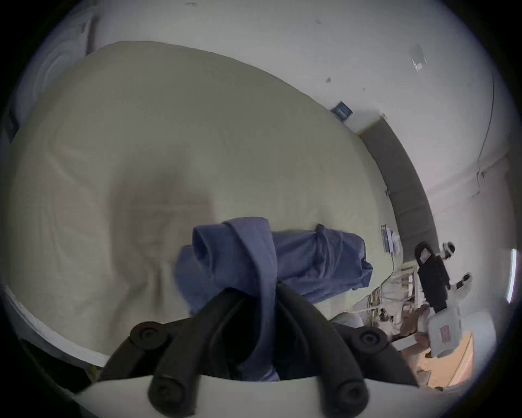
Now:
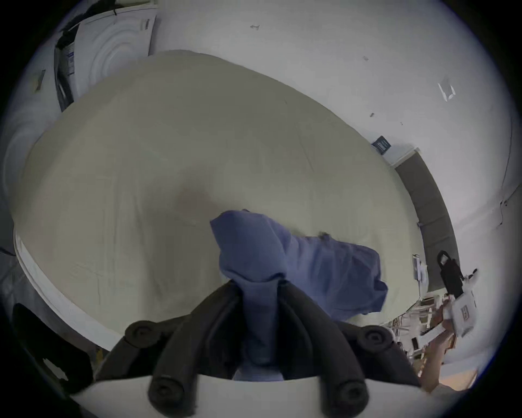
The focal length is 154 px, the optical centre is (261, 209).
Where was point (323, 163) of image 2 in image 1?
[245, 134]
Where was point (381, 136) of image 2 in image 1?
[340, 102]
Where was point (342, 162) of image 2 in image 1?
[277, 131]
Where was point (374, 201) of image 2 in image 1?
[324, 173]
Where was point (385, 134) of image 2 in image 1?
[345, 100]
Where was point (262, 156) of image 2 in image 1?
[155, 143]
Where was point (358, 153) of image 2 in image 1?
[307, 120]
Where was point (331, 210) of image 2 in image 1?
[245, 192]
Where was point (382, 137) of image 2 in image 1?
[341, 103]
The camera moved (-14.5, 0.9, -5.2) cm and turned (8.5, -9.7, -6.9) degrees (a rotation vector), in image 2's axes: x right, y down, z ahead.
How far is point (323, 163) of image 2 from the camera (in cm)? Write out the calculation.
In image 1: (245, 134)
Lens distortion: too large to triangulate
Estimated depth ≈ 42.4 cm
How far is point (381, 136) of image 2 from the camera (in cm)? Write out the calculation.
In image 1: (340, 102)
Lens distortion: too large to triangulate
Estimated depth ≈ 93.0 cm
